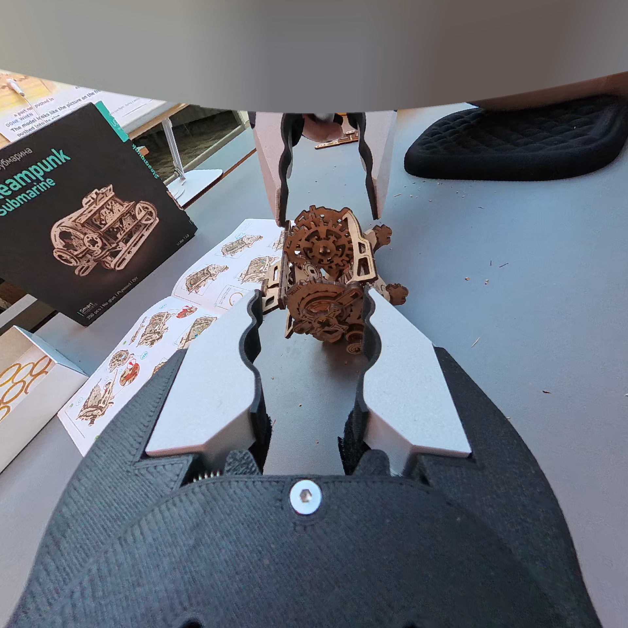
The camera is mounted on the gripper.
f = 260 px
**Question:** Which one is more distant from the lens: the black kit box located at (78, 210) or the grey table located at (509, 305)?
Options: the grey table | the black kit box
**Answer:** the black kit box

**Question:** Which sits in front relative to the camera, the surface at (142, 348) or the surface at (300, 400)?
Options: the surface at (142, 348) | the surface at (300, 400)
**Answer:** the surface at (300, 400)

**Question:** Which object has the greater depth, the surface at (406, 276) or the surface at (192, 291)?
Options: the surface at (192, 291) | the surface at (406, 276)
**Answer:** the surface at (192, 291)

